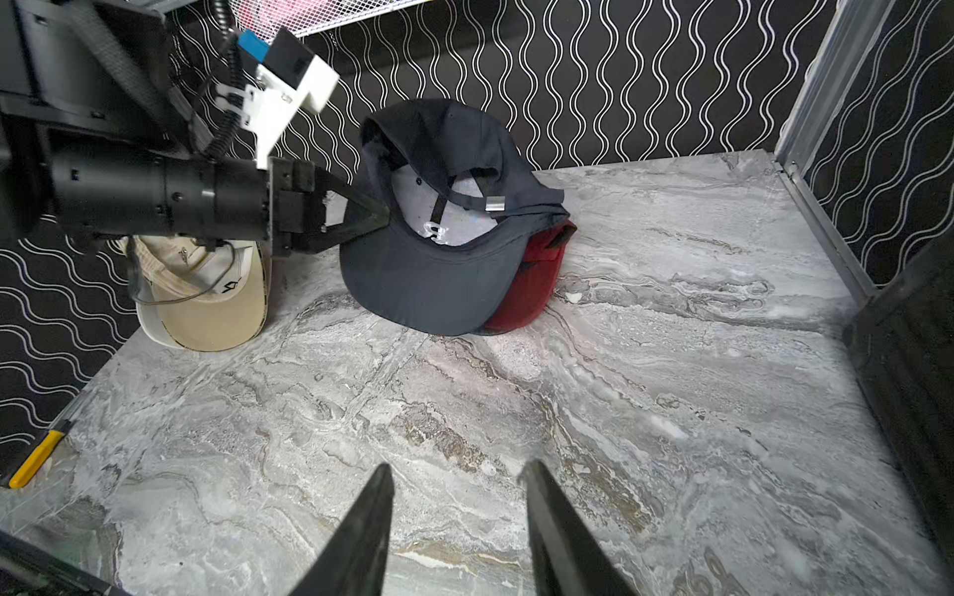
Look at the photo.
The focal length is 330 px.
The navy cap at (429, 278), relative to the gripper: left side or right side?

left

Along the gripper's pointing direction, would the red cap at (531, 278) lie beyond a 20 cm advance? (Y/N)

Y

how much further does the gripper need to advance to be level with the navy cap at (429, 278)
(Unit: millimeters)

257 mm

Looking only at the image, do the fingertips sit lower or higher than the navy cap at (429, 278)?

lower

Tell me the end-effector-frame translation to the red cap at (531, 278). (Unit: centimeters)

9.1 cm right; 10.1 cm down; 35.6 cm forward

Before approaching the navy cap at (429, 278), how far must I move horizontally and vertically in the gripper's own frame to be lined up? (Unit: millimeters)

38 mm left; 57 mm down

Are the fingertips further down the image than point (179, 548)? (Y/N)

N

